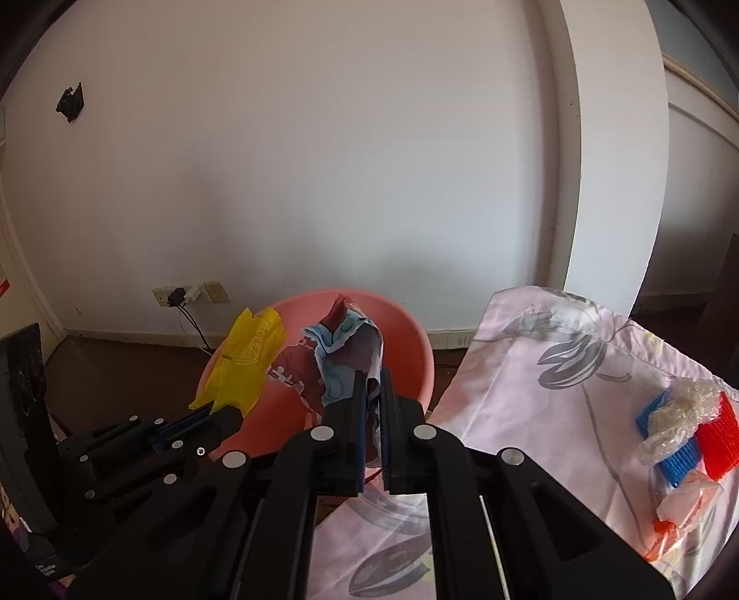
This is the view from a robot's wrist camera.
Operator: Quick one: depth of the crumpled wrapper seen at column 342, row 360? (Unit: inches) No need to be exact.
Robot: 6 inches
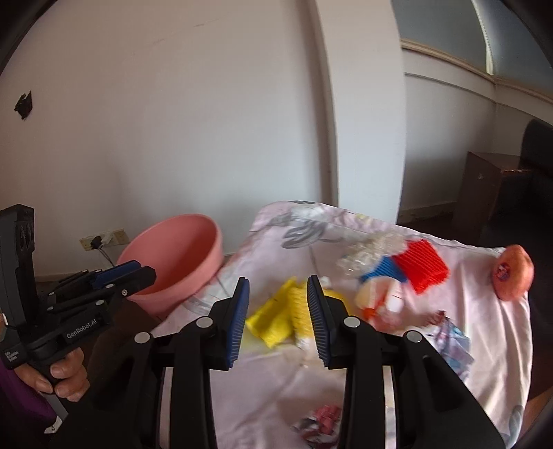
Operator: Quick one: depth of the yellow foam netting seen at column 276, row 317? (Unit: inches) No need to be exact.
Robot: 9 inches
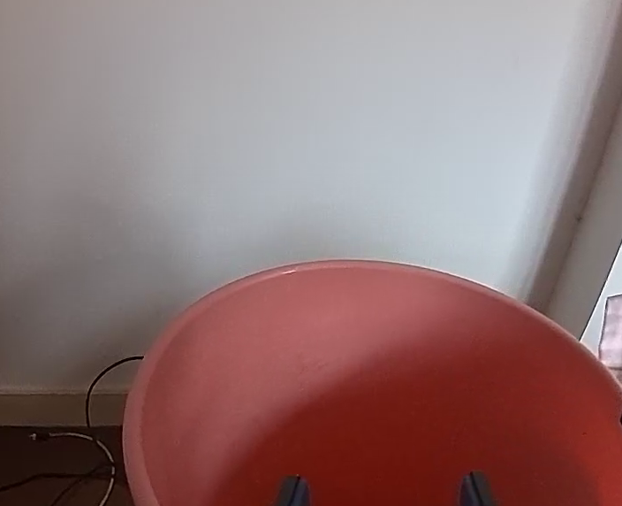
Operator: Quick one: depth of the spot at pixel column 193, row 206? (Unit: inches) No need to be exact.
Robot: 27 inches
